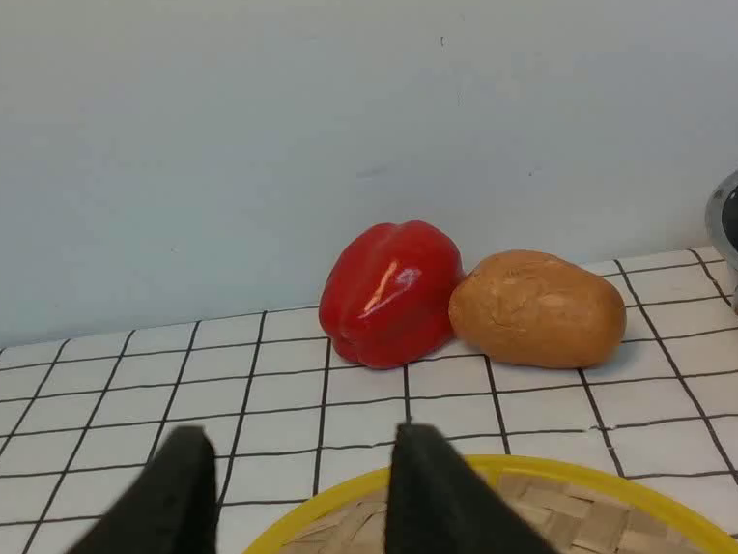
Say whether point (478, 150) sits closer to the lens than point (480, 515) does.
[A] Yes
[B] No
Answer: [B] No
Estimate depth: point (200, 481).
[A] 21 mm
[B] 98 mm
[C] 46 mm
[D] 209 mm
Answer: [B] 98 mm
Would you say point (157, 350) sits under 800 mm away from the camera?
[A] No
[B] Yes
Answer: [B] Yes
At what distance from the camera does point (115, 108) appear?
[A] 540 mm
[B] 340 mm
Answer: [A] 540 mm
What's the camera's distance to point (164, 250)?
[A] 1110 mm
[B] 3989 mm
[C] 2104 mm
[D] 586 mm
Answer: [D] 586 mm
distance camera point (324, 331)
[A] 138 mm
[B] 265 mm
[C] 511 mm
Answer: [C] 511 mm
